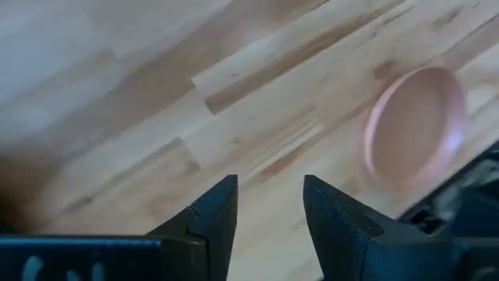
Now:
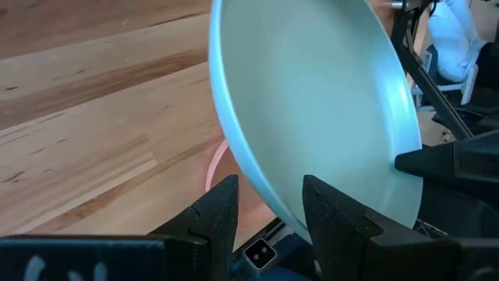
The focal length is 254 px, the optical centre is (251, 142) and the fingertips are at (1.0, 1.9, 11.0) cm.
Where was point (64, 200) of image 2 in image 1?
[263, 158]
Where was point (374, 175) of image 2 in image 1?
out of view
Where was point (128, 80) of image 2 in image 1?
[299, 57]
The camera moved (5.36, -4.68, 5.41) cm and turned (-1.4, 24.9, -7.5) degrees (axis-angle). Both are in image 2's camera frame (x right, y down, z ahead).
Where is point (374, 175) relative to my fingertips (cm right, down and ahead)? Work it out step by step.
In image 1: out of view, so can't triangulate
Depth ≈ 18.5 cm
Right of the camera = (x − centre x) × depth / focal length = (374 − 251) × 18.5 / 254 = 9.0 cm
Down from the camera = (y − centre y) × depth / focal length = (175 − 142) × 18.5 / 254 = 2.4 cm
Offset = (right, down, depth) − fingertips = (9.0, 2.4, 18.5) − (1.0, 1.9, 11.0) = (8.0, 0.5, 7.5) cm
Between the fingers? no
